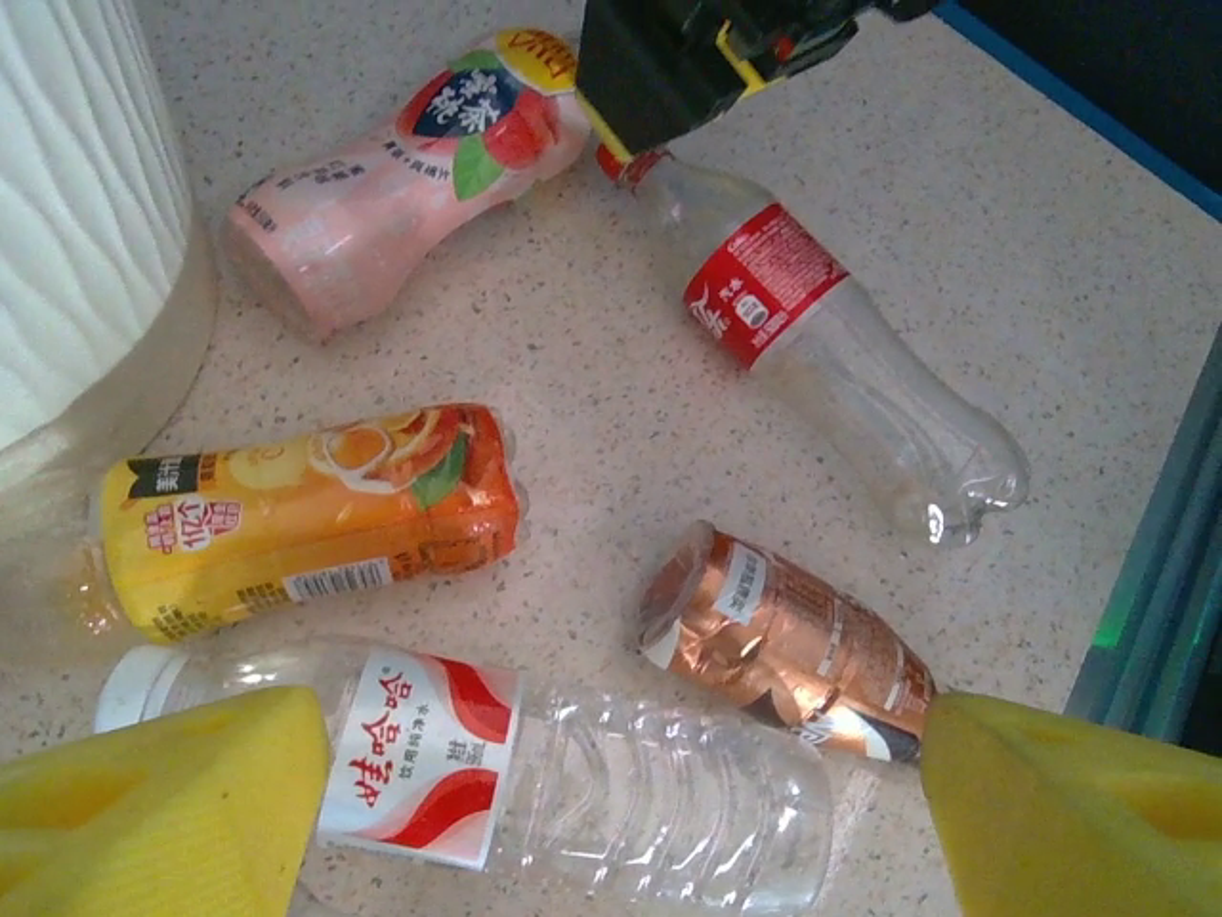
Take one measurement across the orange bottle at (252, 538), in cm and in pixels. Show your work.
Actual span ≈ 5.2 cm
Edge pixels: (232, 451), (268, 607)
Span in the image = √((268 − 232)² + (607 − 451)²) = 160 px
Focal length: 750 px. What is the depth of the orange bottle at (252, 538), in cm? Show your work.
Distance = focal length × actual span / span in the image = 750 × 5.2 / 160 = 24.4 cm
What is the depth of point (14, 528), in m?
0.228
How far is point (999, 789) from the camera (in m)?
0.075
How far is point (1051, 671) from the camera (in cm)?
33.6
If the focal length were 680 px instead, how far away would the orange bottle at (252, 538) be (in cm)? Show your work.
Distance = focal length × actual span / span in the image = 680 × 5.2 / 160 = 22.1 cm
